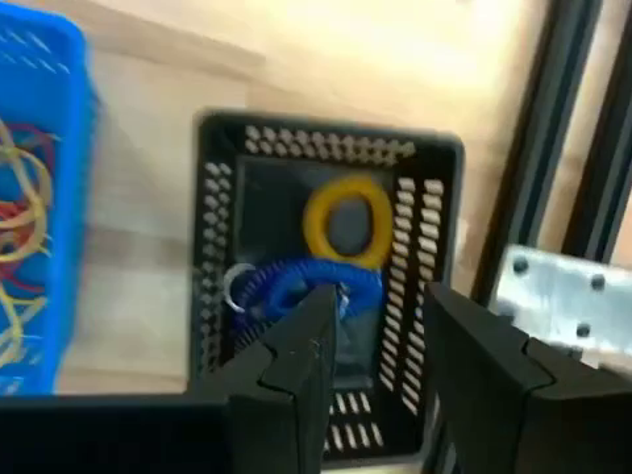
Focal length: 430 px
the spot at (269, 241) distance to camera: 0.230 m
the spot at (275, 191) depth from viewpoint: 0.226 m
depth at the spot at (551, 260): 0.232 m
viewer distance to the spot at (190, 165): 0.221 m
